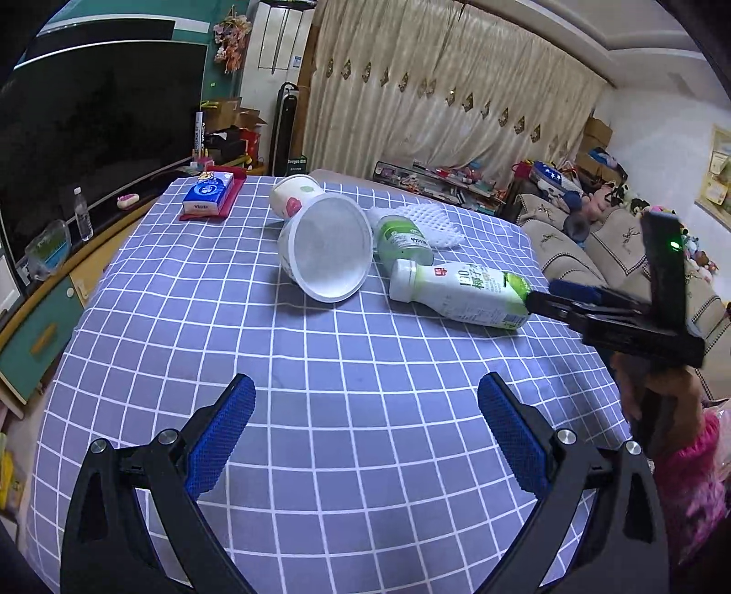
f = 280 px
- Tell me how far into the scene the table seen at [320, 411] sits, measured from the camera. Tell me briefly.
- The table seen at [320, 411] has a depth from the camera of 175 millimetres.
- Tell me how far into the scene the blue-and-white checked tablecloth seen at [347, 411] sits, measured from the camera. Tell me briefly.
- The blue-and-white checked tablecloth seen at [347, 411] has a depth from the camera of 179 millimetres.
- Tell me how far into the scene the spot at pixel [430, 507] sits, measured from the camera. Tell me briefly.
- The spot at pixel [430, 507] has a depth from the camera of 137 millimetres.
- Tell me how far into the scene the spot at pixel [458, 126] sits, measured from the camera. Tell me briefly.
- The spot at pixel [458, 126] has a depth from the camera of 2266 millimetres.
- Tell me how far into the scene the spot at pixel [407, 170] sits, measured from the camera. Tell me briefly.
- The spot at pixel [407, 170] has a depth from the camera of 2446 millimetres.
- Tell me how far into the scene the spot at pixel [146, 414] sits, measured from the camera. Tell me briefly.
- The spot at pixel [146, 414] has a depth from the camera of 134 millimetres.
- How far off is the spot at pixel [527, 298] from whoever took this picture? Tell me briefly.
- The spot at pixel [527, 298] has a depth from the camera of 211 millimetres.
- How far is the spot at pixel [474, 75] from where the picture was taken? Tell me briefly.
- The camera is separated from the spot at pixel [474, 75] by 1861 millimetres.
